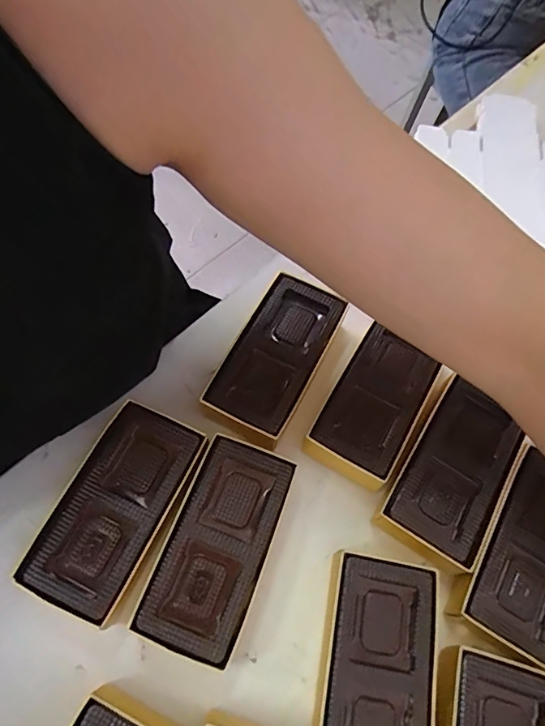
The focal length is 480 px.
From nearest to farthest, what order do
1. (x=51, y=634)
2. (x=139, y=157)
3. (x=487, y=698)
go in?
(x=139, y=157)
(x=487, y=698)
(x=51, y=634)

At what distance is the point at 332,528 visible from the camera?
11.93 inches

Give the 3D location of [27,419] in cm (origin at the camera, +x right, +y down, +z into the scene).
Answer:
(-16.4, 3.8, 32.4)

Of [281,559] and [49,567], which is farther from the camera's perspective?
[281,559]

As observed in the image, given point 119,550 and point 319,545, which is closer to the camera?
point 119,550

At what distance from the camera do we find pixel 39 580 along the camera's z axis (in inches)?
10.05

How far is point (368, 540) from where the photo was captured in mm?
301

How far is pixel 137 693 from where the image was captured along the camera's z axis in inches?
10.30

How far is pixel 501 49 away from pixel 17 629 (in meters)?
1.041

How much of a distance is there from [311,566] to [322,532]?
2.1 centimetres

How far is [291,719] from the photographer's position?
0.259 m

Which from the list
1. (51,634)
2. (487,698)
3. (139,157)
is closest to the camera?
(139,157)

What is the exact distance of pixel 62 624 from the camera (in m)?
0.276

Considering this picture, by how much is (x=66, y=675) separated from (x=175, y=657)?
5.8 centimetres

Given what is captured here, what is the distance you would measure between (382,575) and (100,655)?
0.163 metres

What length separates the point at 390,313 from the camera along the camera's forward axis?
0.230 metres

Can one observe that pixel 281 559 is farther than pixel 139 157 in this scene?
Yes

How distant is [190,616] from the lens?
258mm

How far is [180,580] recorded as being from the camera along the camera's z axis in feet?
0.873

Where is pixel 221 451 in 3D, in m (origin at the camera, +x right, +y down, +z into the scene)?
(-0.031, 0.054, 0.292)

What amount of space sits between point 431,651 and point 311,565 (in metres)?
0.077

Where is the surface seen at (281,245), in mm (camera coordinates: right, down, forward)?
(4, -56, 229)

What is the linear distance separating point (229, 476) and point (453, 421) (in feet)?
0.473
